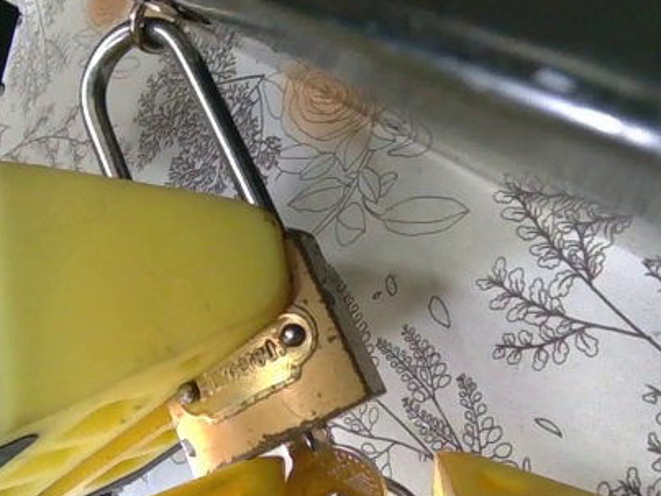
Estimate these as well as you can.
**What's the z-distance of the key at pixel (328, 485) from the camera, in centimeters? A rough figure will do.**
Approximately 9 centimeters.

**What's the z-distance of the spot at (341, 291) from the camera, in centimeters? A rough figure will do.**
Approximately 14 centimeters.

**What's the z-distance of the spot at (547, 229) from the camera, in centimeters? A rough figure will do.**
Approximately 11 centimeters.

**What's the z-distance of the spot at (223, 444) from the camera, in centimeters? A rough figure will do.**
Approximately 9 centimeters.

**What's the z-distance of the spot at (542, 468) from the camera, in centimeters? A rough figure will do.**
Approximately 10 centimeters.

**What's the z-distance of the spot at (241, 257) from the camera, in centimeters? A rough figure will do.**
Approximately 8 centimeters.

